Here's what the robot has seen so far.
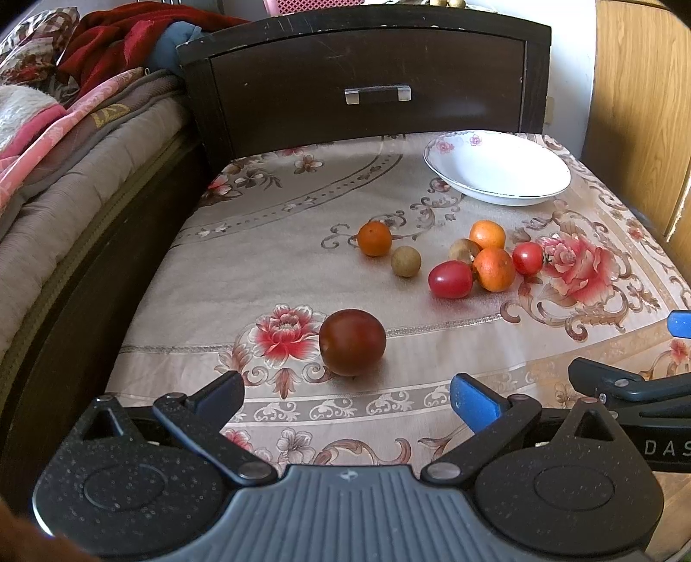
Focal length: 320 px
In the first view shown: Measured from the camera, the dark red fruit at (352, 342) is 18.9 centimeters away.
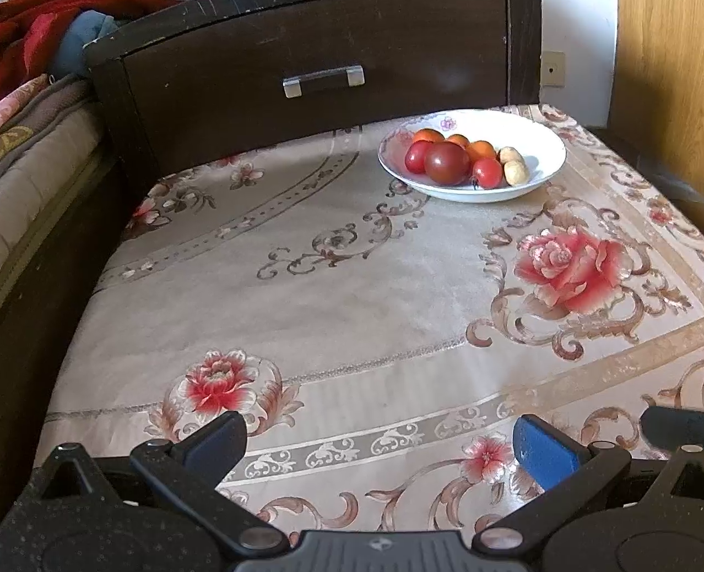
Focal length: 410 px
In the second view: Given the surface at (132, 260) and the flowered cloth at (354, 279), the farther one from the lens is the surface at (132, 260).
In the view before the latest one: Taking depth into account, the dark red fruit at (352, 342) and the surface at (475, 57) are 43.3 centimeters apart.
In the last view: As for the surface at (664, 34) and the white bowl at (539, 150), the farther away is the surface at (664, 34).
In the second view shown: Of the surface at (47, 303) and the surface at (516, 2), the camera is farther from the surface at (516, 2).
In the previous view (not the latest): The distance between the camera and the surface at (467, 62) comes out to 33.9 centimeters.
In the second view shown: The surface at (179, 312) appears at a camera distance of 31.2 centimeters.
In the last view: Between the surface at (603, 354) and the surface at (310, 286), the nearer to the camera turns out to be the surface at (603, 354).
